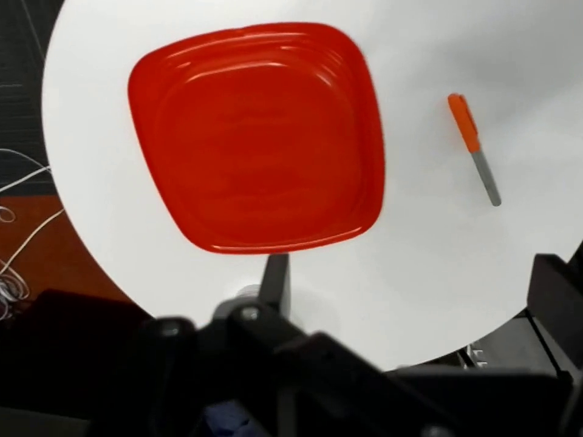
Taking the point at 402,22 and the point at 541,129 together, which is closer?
the point at 402,22

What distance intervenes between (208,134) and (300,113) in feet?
0.323

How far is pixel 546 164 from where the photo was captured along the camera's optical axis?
45.6 cm

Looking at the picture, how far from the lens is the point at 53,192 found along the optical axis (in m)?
1.426

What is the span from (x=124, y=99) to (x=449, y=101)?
0.325 meters

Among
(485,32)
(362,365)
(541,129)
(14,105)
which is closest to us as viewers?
(362,365)

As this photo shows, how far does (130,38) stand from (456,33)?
0.305 metres

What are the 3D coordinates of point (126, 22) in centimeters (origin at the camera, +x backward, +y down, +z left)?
(-42.8, -18.3, 15.3)

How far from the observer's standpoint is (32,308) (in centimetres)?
157.8

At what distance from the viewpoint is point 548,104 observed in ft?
1.390

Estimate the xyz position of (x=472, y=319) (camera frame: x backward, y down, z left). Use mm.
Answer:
(-577, 135, -241)

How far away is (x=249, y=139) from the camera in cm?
46.4

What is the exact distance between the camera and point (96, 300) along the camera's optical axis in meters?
1.633

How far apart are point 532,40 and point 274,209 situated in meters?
0.305

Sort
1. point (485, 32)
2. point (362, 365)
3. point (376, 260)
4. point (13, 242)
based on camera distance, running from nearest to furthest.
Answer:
point (362, 365) → point (485, 32) → point (376, 260) → point (13, 242)

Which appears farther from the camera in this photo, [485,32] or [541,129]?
[541,129]

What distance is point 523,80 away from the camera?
16.32 inches

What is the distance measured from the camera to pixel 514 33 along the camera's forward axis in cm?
39.4

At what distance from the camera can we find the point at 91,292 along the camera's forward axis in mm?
1629

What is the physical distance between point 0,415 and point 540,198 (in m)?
1.448

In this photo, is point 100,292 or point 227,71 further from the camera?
point 100,292

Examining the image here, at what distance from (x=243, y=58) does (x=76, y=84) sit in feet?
0.577

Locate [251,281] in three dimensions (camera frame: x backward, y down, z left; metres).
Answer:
(-0.571, 0.081, 0.050)
